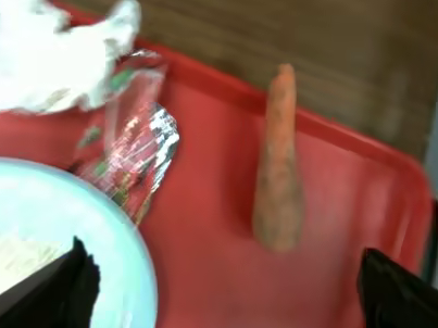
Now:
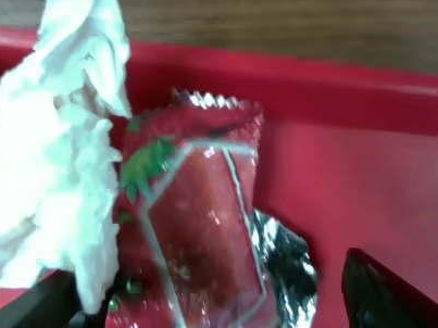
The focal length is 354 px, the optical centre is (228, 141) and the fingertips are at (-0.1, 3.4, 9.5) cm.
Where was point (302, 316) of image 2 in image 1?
[165, 160]
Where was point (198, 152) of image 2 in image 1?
[141, 74]
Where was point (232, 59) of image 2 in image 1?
[165, 49]
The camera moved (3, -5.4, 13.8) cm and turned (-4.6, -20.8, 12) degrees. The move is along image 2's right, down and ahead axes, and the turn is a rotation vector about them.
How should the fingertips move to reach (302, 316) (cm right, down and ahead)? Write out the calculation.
Same point in image 1: (165, 160)
Lens distortion: small
With the camera's turn undone = (165, 160) rotated by (4.6, 20.8, -12) degrees = (296, 131)
Disparity in y = 131 - 316 = -185 px
Pixels from centre = 131 - 141 = -10 px
Depth = (focal length · move down - pixels from centre · move ahead) / disparity = (354 · (-5.4) - (-10) · 13.8) / (-185) = (-1911.6 - (-138)) / (-185) = -1773.6 / (-185) = 9.6 cm
Right of the camera = (x - centre x) · depth / focal length = (302 - 228) · 9.6 / 354 = 2.0 cm
Down from the camera = (y - centre y) · depth / focal length = (316 - 141) · 9.6 / 354 = 4.7 cm
Offset = (right, down, depth) - fingertips = (2.0, 4.7, 9.6) - (-0.1, 3.4, 9.5) = (2.1, 1.3, 0.1) cm
Would closing now pinch that exact spot? maybe
